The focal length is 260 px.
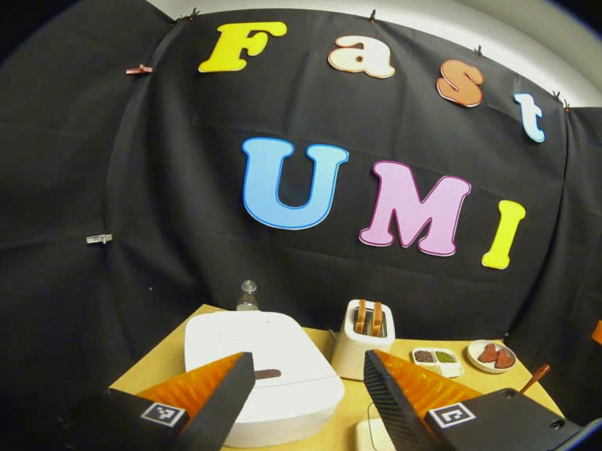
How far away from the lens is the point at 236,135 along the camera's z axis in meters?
0.749

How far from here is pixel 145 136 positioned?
72.6 centimetres

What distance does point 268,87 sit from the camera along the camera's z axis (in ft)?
2.367

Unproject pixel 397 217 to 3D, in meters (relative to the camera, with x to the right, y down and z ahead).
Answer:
(0.301, -0.031, 0.753)

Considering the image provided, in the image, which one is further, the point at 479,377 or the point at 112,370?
the point at 112,370

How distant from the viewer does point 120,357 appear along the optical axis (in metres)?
0.699

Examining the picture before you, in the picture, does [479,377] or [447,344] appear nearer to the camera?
[479,377]

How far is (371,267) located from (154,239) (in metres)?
0.739

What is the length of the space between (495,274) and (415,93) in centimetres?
77.5

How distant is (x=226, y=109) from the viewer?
2.424 feet

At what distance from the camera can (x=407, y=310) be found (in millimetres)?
773

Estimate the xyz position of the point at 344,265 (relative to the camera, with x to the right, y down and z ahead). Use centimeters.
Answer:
(13.6, 14.1, 78.0)

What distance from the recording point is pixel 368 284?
2.567 feet

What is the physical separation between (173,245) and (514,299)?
1308 millimetres

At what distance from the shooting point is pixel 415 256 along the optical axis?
0.758 meters

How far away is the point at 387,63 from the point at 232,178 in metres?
0.700

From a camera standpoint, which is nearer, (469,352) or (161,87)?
(469,352)
